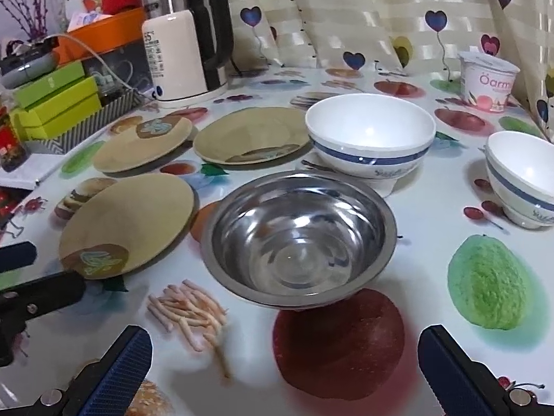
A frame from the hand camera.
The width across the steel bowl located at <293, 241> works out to 13 centimeters.
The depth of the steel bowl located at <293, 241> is 25 centimeters.
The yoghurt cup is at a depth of 39 centimeters.
